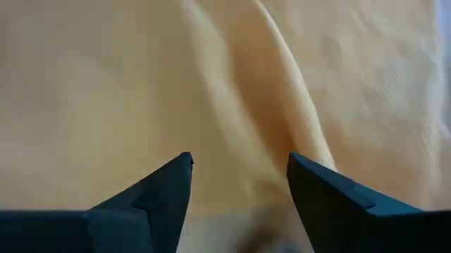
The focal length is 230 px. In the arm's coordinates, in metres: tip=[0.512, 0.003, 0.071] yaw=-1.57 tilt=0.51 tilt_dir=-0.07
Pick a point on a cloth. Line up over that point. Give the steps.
Cloth: at (237, 81)
Spot straight below the gripper: (232, 163)
Error right in the image ≈ 0.005 m
Error up in the image ≈ 0.081 m
Image right, in the arm's axes = (cos(yaw), sin(yaw)) = (cos(-1.57), sin(-1.57)) = (0.001, -1.000)
Image up, in the arm's axes = (-sin(yaw), cos(yaw)) = (1.000, 0.001)
Move = error right · image right + error up · image up = 0.005 · (0.001, -1.000) + 0.081 · (1.000, 0.001) = (0.081, -0.005) m
Target = tip + move = (0.512, 0.003) + (0.081, -0.005) = (0.593, -0.002) m
Length of the move = √(0.081² + (-0.005)²) = 0.081 m
Lined up already (within 0.02 m)? 0.081 ≥ 0.02, so no
